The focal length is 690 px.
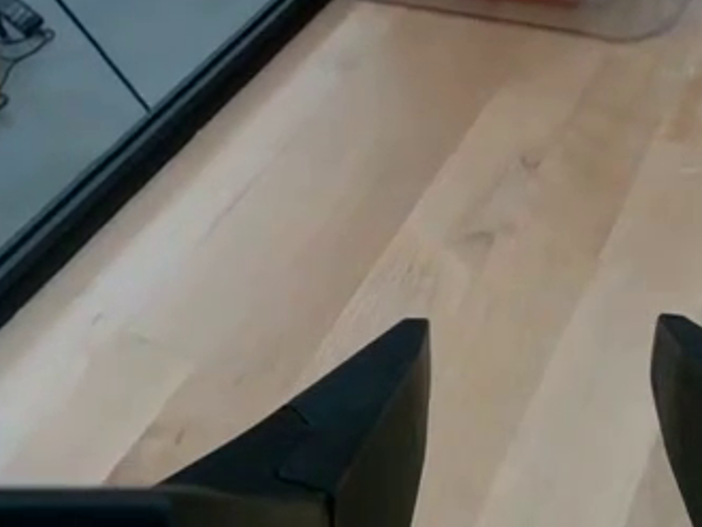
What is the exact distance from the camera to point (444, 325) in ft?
0.939

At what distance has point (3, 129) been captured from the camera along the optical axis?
2.262 metres

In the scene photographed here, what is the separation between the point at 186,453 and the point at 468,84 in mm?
236

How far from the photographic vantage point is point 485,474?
24.1 cm

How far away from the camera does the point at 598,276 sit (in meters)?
0.276

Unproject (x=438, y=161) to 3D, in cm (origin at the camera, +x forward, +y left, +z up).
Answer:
(34.9, -4.5, 5.2)

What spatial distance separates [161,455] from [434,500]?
114 millimetres

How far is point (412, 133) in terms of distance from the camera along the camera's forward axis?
0.369 meters

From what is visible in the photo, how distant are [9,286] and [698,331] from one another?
35.3 centimetres

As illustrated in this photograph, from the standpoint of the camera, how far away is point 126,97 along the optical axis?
2.187m

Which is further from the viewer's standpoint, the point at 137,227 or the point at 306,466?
the point at 137,227

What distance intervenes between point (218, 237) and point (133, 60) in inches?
84.99

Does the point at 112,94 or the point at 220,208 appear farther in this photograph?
the point at 112,94

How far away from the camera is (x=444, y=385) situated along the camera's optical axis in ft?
0.882

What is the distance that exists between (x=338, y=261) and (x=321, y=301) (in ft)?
0.076

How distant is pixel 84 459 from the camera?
30.4cm

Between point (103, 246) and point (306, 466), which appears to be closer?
point (306, 466)

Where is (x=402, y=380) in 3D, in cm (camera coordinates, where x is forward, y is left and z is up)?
(8.5, -0.7, -1.4)

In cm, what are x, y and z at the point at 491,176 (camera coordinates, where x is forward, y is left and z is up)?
(33.1, -6.9, 4.3)

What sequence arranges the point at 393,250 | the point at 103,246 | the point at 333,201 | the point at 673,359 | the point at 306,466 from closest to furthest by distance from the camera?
the point at 306,466, the point at 673,359, the point at 393,250, the point at 333,201, the point at 103,246

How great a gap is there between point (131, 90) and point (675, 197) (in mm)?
2140

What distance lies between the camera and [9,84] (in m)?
2.452

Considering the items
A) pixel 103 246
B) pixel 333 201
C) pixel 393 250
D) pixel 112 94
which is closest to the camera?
pixel 393 250
